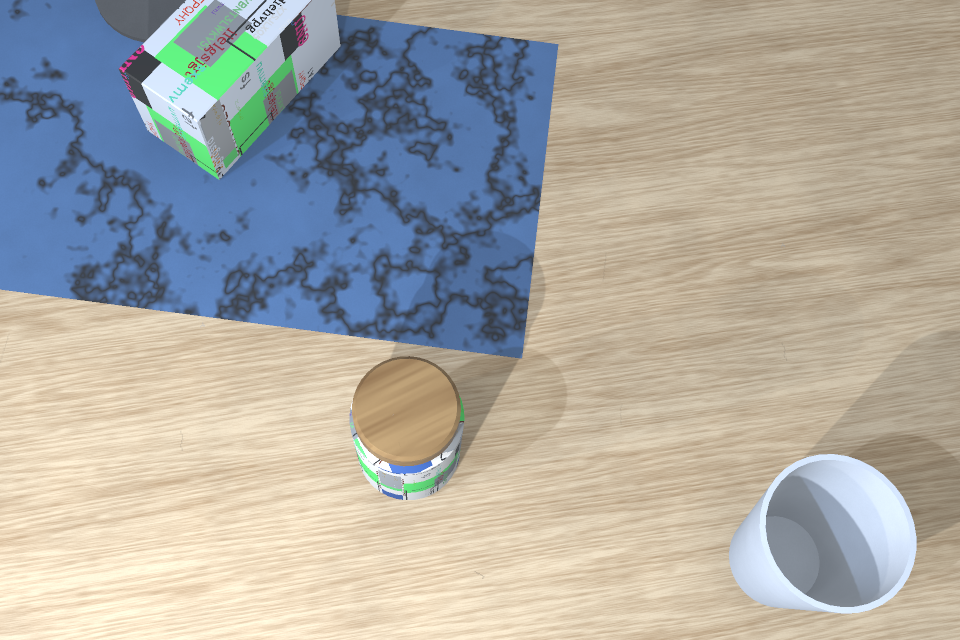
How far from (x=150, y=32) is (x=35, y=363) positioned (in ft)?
0.77

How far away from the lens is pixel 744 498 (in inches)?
25.29

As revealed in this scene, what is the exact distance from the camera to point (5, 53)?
2.363 ft

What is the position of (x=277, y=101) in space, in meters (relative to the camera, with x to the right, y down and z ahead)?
(-0.131, -0.141, 0.701)

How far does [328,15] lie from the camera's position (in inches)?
27.22

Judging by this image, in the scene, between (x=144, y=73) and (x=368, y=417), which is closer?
(x=368, y=417)

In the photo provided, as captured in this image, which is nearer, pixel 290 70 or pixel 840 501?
pixel 840 501

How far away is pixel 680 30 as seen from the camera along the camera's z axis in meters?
0.75

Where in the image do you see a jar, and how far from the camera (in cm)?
[407,427], 54.5 cm

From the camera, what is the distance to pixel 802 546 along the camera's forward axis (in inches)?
24.81

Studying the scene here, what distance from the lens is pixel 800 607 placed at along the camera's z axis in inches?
21.86

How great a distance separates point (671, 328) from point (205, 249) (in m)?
0.29

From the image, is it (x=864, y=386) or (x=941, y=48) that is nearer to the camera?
(x=864, y=386)

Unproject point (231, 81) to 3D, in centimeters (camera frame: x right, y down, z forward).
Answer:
(-14.6, -14.0, 63.7)

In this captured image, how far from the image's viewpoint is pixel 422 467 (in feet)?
1.83

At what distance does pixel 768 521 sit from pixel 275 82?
402 millimetres

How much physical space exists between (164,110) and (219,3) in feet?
0.24

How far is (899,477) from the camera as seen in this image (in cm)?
65.1
